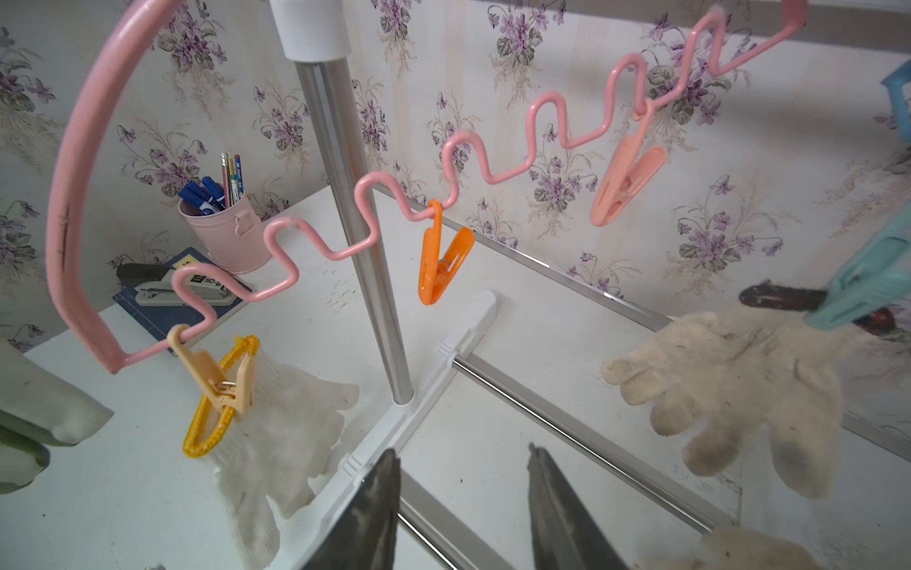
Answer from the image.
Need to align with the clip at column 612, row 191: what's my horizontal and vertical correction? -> 10.0cm to the right and 4.4cm up.
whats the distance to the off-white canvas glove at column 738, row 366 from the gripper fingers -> The off-white canvas glove at column 738, row 366 is 26.4cm away.
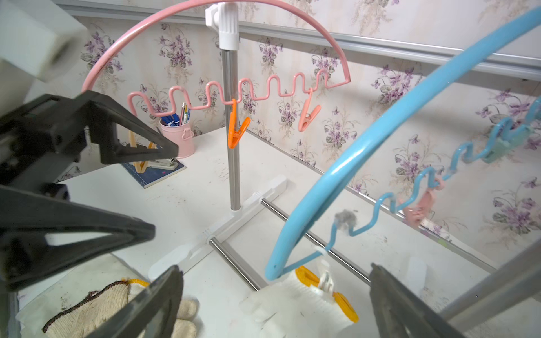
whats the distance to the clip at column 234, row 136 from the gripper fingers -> The clip at column 234, row 136 is 26.4cm away.
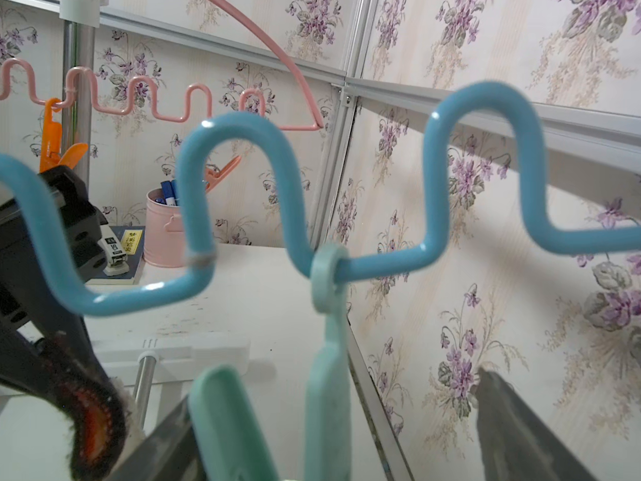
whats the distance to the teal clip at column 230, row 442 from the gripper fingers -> The teal clip at column 230, row 442 is 3.2cm away.
